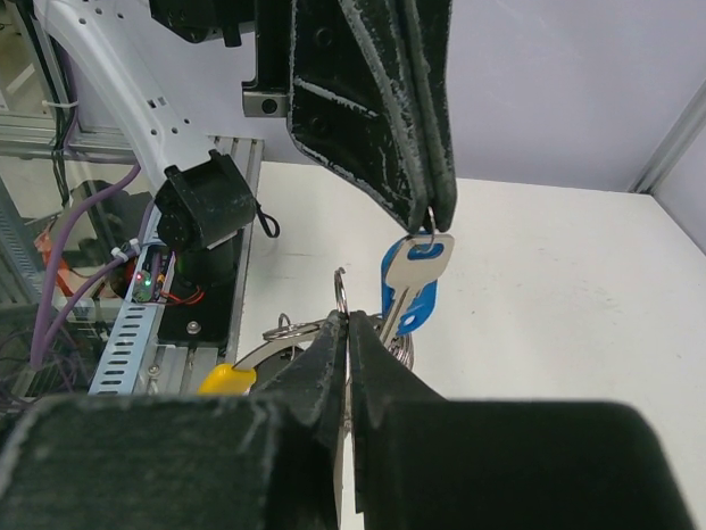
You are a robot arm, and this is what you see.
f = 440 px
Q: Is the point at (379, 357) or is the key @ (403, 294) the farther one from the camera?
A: The key @ (403, 294).
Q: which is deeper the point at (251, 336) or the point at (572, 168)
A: The point at (572, 168).
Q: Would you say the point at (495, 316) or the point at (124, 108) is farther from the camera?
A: The point at (495, 316).
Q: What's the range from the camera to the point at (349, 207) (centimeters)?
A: 64.6 cm.
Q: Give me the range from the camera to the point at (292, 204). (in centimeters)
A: 63.3 cm.
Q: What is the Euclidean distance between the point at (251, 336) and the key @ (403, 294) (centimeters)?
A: 34.5 cm.
